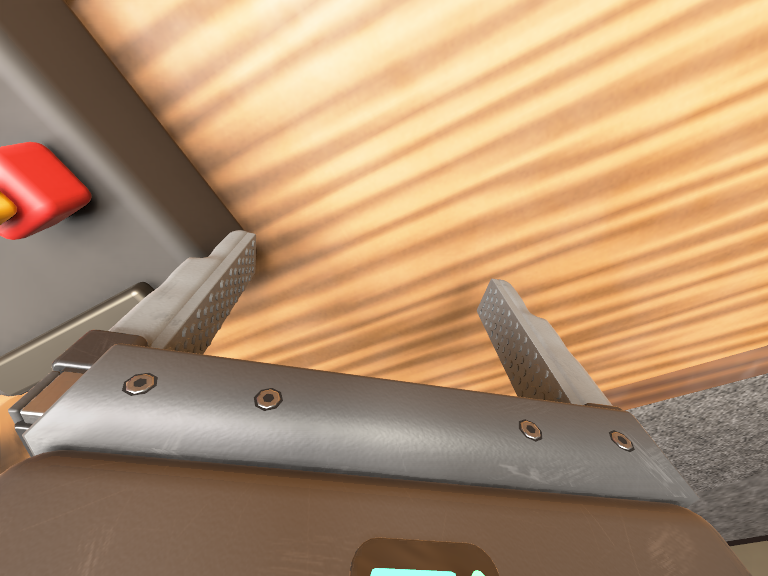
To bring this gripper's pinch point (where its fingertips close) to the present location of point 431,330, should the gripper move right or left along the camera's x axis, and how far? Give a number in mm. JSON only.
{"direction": "right", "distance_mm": 35}

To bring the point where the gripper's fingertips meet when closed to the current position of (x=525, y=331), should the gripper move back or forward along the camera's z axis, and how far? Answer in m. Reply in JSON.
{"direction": "back", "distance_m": 0.032}

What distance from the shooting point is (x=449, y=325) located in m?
0.207

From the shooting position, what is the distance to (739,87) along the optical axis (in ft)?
0.448

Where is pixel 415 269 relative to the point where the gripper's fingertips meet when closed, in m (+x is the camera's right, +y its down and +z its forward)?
(0.022, -0.005, 0.033)

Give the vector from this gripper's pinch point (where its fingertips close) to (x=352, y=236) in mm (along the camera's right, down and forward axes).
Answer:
(-13, -22, 22)

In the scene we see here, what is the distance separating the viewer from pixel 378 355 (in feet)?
0.729

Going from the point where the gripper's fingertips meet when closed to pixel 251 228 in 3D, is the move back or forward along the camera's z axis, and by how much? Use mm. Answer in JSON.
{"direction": "forward", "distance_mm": 20}

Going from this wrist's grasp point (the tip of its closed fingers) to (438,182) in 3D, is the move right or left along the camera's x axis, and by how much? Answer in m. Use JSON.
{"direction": "right", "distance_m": 0.031}

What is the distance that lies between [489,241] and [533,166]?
0.041 m

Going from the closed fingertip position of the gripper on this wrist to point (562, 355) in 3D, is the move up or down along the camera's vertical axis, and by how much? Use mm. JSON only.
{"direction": "down", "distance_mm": 29}

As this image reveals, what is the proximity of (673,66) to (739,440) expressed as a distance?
2.612 m

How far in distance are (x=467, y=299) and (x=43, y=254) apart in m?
0.198

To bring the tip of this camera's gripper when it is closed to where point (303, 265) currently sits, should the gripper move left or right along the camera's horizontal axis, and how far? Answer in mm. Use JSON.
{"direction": "left", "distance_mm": 42}

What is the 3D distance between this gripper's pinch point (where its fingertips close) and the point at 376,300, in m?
0.047

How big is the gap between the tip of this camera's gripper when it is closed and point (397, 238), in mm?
33

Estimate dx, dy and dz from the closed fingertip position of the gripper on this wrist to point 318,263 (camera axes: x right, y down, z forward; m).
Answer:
(-0.033, -0.008, 0.031)

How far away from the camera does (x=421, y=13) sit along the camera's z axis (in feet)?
0.407

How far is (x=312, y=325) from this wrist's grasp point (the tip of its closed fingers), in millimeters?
76

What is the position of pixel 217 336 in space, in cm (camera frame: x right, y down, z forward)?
(-11.0, 3.2, 21.4)
